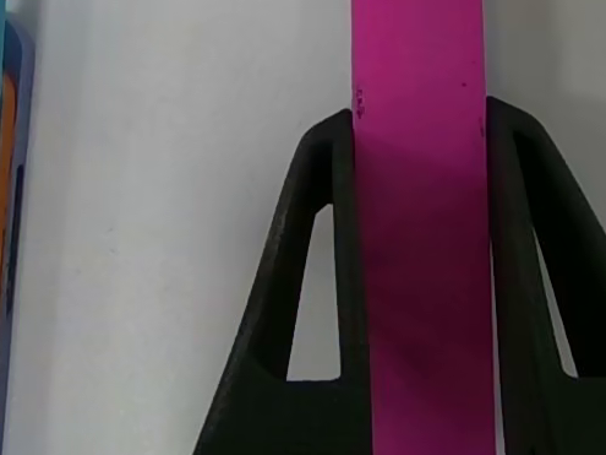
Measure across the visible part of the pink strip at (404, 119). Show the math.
Physical span ≈ 2.0 cm
Edges: (353, 122), (486, 115)
Apparent span = √((486 - 353)² + (122 - 115)²) = 133 px
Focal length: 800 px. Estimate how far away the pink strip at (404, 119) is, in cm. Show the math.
Depth = focal length × physical span / apparent span = 800 × 2.0 / 133 = 12.0 cm
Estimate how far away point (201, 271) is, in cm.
13.7
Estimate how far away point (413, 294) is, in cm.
12.1
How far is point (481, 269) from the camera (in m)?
0.120
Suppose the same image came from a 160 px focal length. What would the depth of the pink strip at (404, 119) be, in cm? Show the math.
Depth = focal length × physical span / apparent span = 160 × 2.0 / 133 = 2.4 cm
